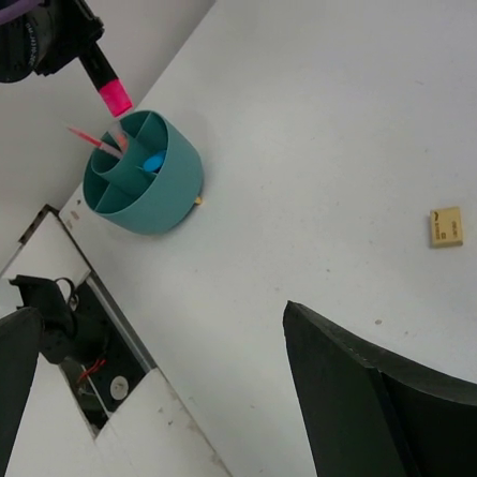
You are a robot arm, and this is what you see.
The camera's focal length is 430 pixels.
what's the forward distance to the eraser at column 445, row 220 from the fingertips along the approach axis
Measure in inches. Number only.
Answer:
7.1
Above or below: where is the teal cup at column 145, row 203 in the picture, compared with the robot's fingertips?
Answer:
above
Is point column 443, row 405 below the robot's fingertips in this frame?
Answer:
yes
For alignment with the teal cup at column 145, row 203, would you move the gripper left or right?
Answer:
left
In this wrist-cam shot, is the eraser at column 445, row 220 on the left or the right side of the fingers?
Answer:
right
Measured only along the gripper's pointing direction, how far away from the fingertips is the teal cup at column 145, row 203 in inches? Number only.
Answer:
11.4
